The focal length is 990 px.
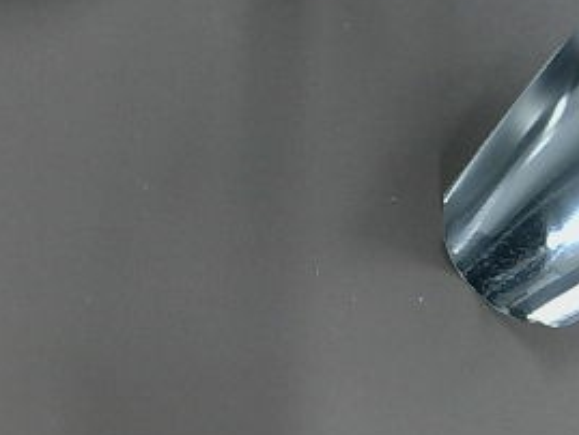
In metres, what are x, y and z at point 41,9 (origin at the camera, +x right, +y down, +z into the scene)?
(-0.111, -0.093, 0.445)

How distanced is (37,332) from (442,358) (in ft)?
0.564

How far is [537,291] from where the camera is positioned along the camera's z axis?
1.293ft

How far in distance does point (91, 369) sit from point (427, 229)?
0.504ft

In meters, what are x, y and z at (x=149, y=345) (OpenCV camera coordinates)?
(-0.059, 0.054, 0.419)

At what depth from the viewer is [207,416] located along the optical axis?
0.412m

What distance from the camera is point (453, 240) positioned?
0.402 meters

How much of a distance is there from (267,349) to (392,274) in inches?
2.39

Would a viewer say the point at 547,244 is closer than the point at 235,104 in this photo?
Yes

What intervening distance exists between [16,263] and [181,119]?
3.77 inches

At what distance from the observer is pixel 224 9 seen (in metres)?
0.438

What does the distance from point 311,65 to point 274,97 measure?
0.021 metres

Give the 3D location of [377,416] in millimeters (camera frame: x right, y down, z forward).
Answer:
(36, 82, 407)

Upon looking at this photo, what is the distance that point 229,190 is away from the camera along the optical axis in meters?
0.426

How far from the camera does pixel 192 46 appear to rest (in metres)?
0.437

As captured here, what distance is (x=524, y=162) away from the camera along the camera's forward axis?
1.294 ft

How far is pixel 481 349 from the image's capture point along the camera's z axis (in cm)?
40.8

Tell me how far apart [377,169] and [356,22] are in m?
0.065

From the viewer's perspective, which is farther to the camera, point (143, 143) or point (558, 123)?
point (143, 143)

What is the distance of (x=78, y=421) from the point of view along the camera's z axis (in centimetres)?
41.6
